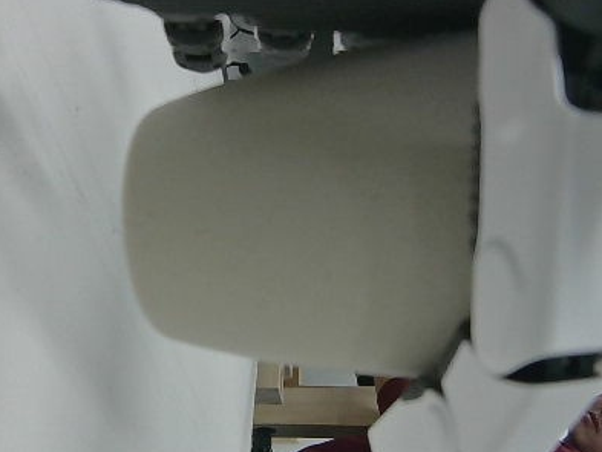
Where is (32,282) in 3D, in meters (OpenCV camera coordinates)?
(-0.127, 0.027, 0.334)

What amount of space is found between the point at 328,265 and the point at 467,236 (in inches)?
0.87

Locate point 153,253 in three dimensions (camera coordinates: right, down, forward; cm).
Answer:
(-2.6, 0.5, 12.5)

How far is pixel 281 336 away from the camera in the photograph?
0.397ft

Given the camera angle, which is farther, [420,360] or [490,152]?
[420,360]

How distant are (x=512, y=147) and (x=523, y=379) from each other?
30 millimetres

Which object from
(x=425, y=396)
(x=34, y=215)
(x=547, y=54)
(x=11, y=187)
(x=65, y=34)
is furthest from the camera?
(x=65, y=34)

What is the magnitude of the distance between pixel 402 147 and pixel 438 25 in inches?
0.75

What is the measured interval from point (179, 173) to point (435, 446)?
0.201ft

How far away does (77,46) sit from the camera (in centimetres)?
38.4

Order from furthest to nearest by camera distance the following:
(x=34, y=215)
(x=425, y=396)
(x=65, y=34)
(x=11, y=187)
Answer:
(x=65, y=34)
(x=34, y=215)
(x=11, y=187)
(x=425, y=396)

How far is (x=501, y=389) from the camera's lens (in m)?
0.092

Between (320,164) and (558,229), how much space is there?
1.69 inches

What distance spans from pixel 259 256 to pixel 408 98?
0.035m

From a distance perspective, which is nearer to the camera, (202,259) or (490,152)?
(490,152)

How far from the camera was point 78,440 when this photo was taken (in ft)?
1.295

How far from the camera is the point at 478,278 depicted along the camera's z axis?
0.090 meters

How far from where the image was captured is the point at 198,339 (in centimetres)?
13.0

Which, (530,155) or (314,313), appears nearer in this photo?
(530,155)

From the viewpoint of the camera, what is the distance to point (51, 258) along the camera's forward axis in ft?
1.165

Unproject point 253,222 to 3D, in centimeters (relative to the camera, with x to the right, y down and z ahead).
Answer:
(-0.8, -0.1, 11.6)

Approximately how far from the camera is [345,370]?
122 mm

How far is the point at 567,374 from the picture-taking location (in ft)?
0.287
